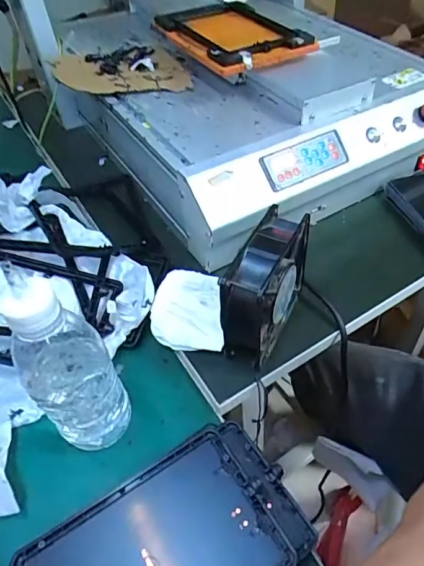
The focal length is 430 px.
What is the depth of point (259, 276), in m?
0.407
